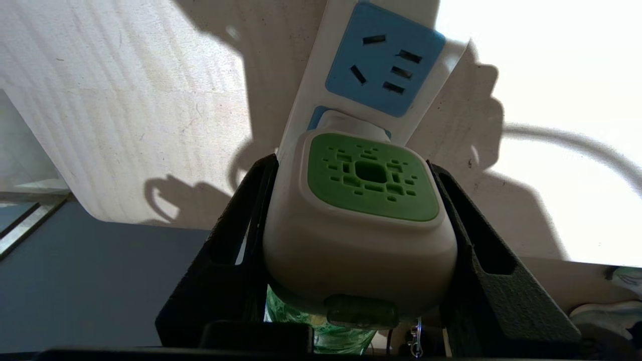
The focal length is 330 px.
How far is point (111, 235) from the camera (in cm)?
112.9
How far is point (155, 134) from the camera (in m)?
0.19
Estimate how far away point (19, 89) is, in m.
0.18
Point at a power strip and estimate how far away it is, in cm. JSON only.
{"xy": [391, 43], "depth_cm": 11.0}
